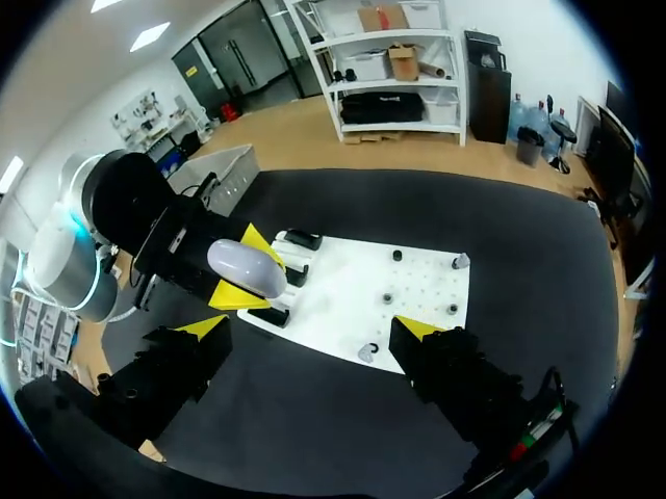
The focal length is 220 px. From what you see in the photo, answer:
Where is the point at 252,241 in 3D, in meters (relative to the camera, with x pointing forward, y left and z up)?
(0.162, 0.050, 0.001)

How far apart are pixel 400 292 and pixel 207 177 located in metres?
0.24

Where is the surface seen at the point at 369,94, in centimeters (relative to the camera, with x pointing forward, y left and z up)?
(169.3, -48.0, 140.2)

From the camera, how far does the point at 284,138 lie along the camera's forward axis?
2.35 metres

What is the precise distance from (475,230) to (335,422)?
31.1 centimetres

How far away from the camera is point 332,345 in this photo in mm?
236

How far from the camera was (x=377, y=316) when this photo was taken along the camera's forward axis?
9.44 inches

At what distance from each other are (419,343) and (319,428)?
0.20 m

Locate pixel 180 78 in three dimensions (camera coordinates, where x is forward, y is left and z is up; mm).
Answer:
(2794, 2757, 3282)

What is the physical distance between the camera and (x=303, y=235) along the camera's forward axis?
32.2 centimetres

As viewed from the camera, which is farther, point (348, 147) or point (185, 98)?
point (185, 98)

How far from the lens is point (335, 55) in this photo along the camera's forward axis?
149.3 cm

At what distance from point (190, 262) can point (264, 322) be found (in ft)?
0.54

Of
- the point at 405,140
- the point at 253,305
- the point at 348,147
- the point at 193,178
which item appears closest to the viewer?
the point at 253,305

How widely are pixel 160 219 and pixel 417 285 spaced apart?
27.5 cm

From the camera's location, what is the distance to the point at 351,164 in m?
1.66

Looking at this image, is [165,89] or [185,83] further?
[185,83]

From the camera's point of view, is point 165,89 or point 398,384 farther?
point 165,89

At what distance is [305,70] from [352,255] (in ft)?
12.29

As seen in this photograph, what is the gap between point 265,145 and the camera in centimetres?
240.8

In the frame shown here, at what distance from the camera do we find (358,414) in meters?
0.18

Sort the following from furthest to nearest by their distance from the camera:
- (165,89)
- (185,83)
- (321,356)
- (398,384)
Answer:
(185,83), (165,89), (321,356), (398,384)

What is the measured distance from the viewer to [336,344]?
0.24 m
